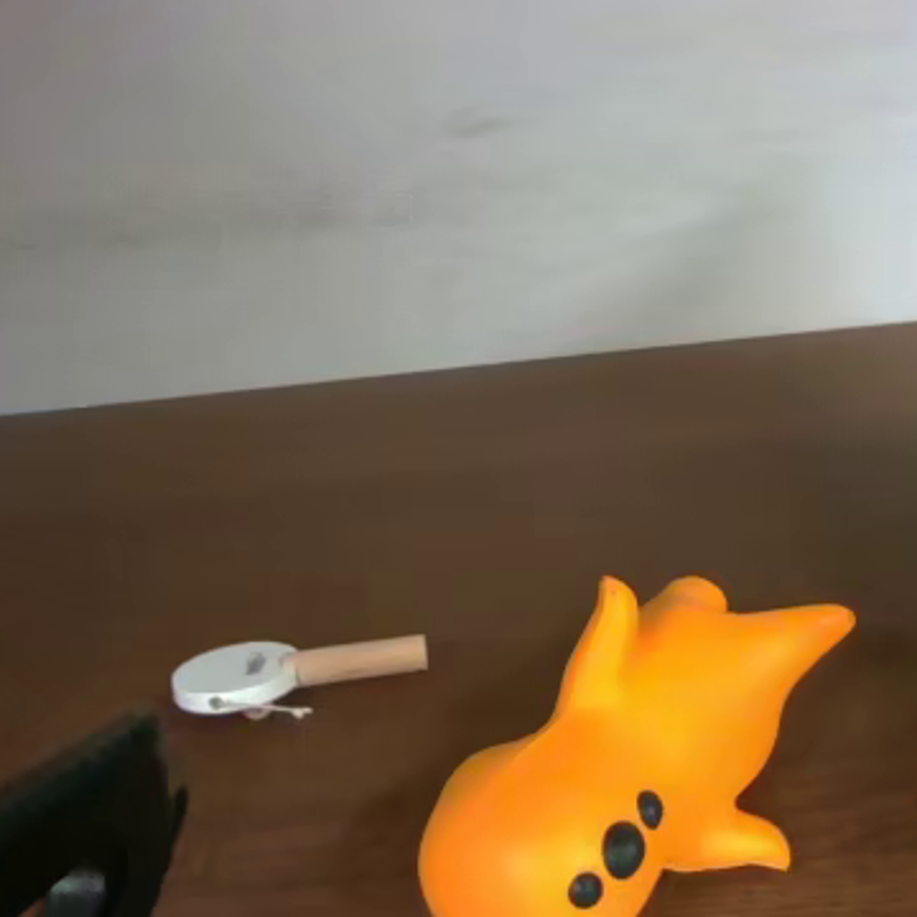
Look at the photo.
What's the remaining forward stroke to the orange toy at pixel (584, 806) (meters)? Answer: 0.082
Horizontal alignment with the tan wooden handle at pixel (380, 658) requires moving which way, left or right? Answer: left
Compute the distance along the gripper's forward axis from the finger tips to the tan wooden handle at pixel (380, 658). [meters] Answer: 0.199
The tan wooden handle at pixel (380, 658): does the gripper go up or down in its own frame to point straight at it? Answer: down
